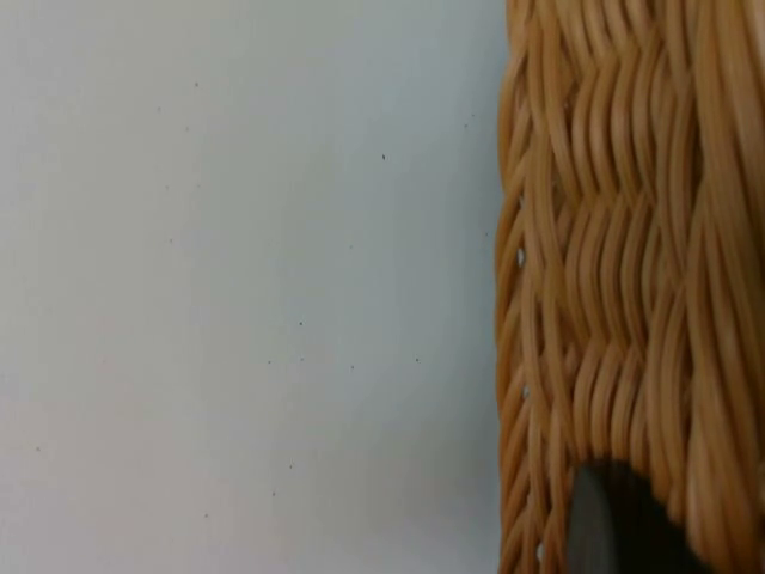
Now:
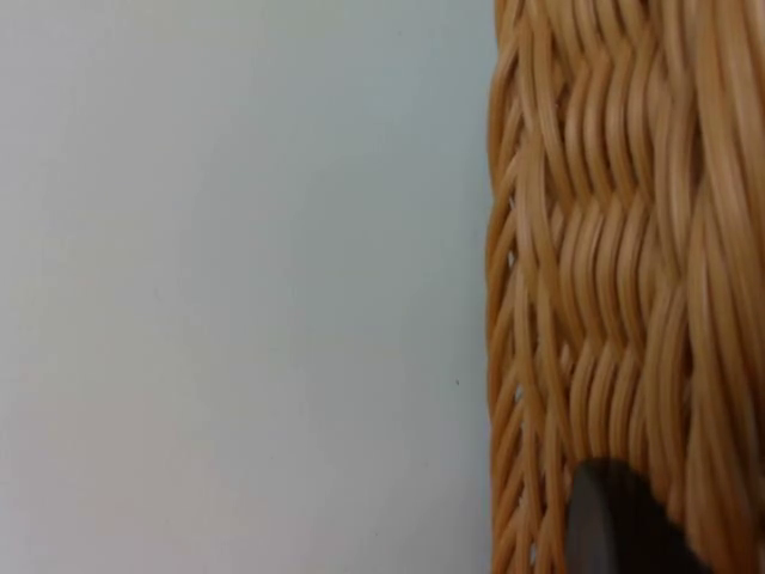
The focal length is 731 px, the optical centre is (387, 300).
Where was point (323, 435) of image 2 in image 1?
[231, 218]
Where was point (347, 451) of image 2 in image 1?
[260, 236]
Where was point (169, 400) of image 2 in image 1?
[34, 174]
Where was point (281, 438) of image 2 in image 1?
[180, 221]
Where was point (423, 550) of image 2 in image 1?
[352, 339]
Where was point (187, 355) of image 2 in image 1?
[50, 121]
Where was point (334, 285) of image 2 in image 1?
[229, 40]
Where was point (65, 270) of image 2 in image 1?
out of view
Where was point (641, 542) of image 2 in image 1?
on the gripper
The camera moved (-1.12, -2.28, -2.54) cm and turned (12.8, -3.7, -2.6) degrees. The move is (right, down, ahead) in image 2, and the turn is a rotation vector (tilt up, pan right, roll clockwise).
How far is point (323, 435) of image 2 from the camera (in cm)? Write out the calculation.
Match in image 1: (231, 218)
Lens distortion: small
Without the rotation = (231, 218) rotated by (-12.8, 3.7, 2.6) degrees = (280, 376)
Shift in y = 376 − 435 = -59 px
Pixels from centre = 376 − 300 = 76 px
Depth = (focal length × move down − pixels from centre × move ahead) / shift = (731 × (-2.28) − 76 × (-2.54)) / (-59) = (-1666.68 − (-193.04)) / (-59) = -1473.64 / (-59) = 25.0 cm
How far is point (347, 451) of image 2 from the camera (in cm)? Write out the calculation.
Match in image 1: (260, 236)
Lens distortion: small
Without the rotation = (260, 236) rotated by (-12.8, 3.7, 2.6) degrees = (307, 395)
Shift in y = 395 − 451 = -56 px
Pixels from centre = 395 − 300 = 95 px
Depth = (focal length × move down − pixels from centre × move ahead) / shift = (731 × (-2.28) − 95 × (-2.54)) / (-56) = (-1666.68 − (-241.3)) / (-56) = -1425.38 / (-56) = 25.5 cm
